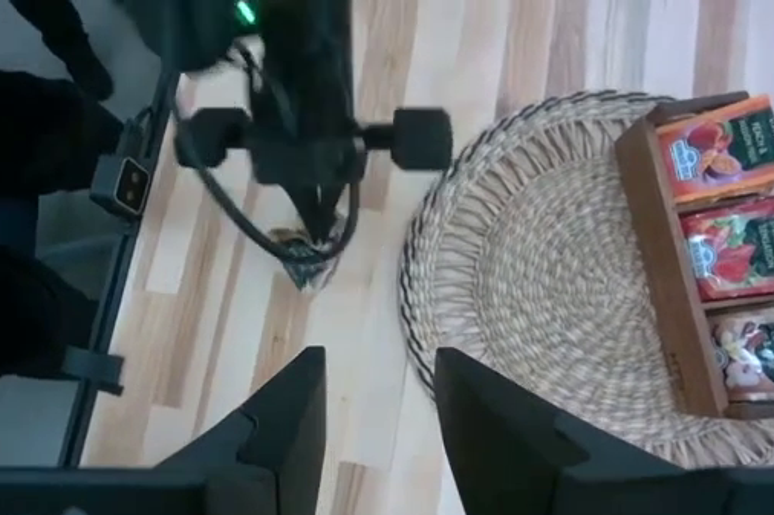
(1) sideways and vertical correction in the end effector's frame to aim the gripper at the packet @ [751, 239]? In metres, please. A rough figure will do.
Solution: right by 0.30 m / down by 0.04 m
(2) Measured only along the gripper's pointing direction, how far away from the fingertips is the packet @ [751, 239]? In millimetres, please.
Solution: 254 mm
